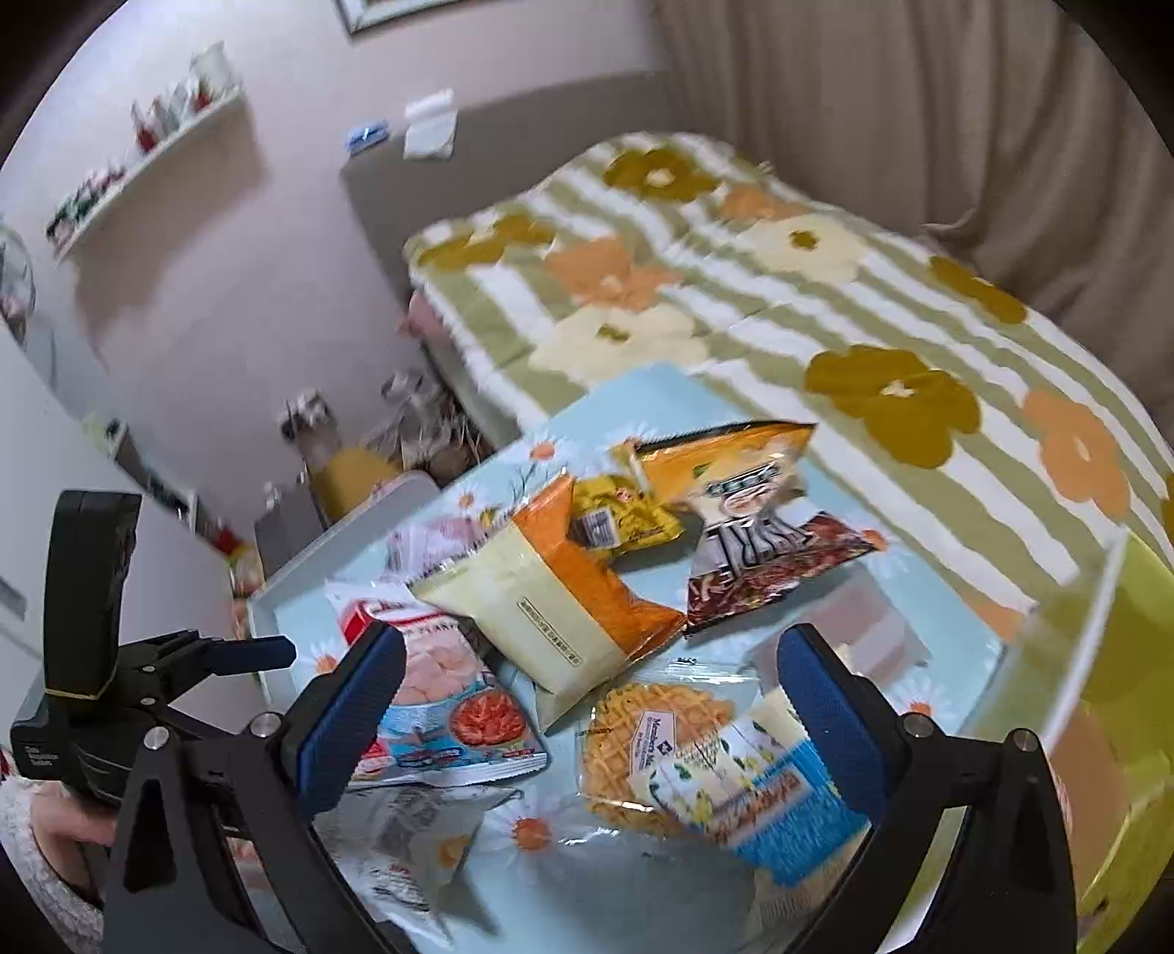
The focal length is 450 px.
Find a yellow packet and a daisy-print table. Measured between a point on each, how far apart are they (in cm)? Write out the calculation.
Yellow packet: at (631, 515), depth: about 27.2 cm
Daisy-print table: at (931, 646), depth: about 21.9 cm
Gap across the image: about 21.4 cm
Depth gap = 27.2 - 21.9 = 5.3 cm
Straight-line distance = sqrt(gap across the image^2 + depth gap^2) = sqrt(21.4^2 + 5.3^2) = 22.0 cm
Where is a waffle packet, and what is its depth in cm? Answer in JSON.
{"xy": [652, 740], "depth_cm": 20.9}
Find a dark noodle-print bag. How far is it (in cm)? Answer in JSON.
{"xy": [762, 541], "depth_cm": 22.1}
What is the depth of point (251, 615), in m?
0.292
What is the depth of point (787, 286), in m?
0.742
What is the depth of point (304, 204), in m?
0.817
